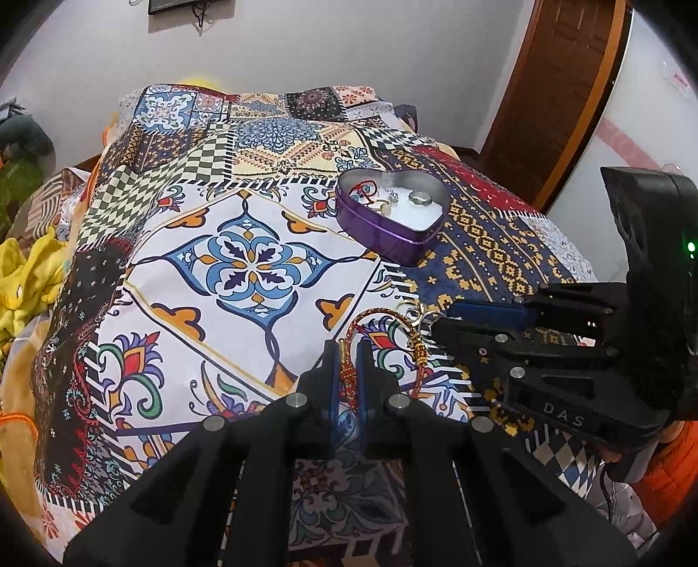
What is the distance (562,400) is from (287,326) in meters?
0.13

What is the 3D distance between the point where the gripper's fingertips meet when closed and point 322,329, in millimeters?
21

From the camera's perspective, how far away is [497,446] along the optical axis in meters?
0.06

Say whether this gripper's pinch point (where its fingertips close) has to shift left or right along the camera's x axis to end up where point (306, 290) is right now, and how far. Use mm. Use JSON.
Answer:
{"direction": "left", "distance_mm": 27}

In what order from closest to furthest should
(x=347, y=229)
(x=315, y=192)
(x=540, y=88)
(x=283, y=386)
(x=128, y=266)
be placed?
(x=283, y=386), (x=128, y=266), (x=347, y=229), (x=315, y=192), (x=540, y=88)

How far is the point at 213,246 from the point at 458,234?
0.672 ft

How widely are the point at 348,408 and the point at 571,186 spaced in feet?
4.22

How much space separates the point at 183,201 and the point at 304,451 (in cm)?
20.6

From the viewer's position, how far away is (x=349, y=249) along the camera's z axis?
211 millimetres

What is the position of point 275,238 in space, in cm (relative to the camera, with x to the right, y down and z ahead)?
(-5.7, -3.3, 19.9)

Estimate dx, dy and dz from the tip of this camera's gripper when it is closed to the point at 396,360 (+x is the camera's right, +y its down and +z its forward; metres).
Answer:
(0.027, 0.011, 0.020)

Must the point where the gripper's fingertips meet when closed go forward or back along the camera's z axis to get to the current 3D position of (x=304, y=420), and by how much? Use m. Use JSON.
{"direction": "back", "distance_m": 0.057}

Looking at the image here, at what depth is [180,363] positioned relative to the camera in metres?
0.10

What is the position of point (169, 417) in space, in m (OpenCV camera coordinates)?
(-0.079, 0.060, 0.087)

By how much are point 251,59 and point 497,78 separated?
175.4cm

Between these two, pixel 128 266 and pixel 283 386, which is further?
pixel 128 266

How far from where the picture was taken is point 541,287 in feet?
0.48

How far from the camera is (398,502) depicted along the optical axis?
0.08m

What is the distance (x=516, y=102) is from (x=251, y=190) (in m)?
2.13

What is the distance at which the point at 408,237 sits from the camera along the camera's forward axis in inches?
7.26

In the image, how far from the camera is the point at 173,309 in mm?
122

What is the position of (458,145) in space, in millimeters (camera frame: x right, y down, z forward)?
(896, -1115, 1879)

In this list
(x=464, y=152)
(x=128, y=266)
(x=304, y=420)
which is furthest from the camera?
(x=464, y=152)

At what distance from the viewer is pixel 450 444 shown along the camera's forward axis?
6.1 centimetres

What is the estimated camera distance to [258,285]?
0.16 m

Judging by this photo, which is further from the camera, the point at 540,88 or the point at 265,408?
the point at 540,88

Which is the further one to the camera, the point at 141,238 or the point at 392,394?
the point at 141,238
